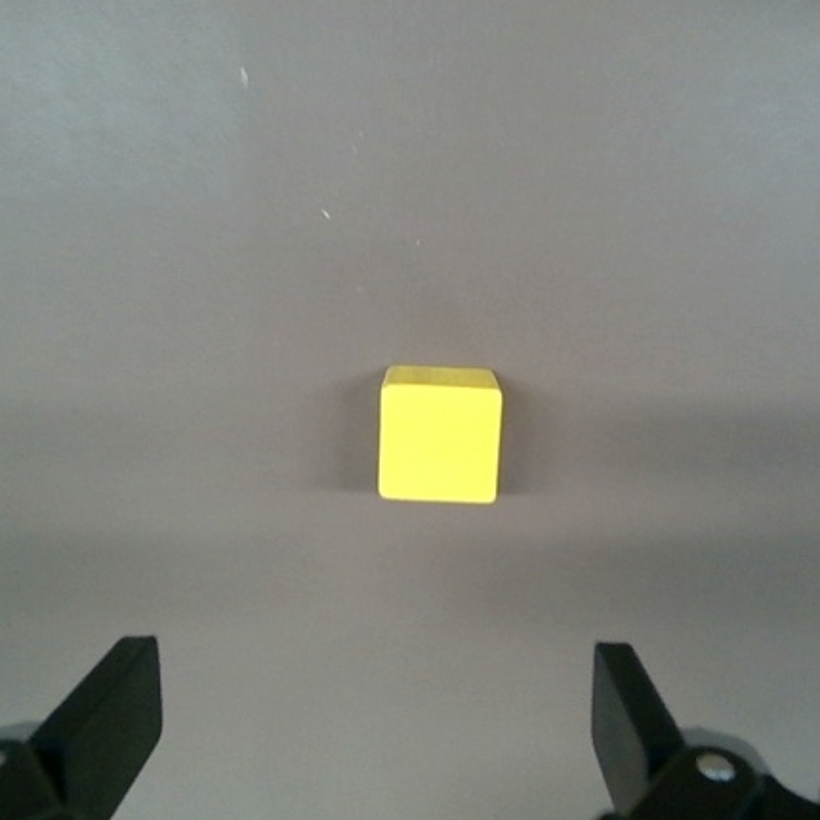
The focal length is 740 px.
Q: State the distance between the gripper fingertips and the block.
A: Something like 14.5 centimetres.
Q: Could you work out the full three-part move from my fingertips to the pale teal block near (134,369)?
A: I can't tell, because I don't see any pale teal block.
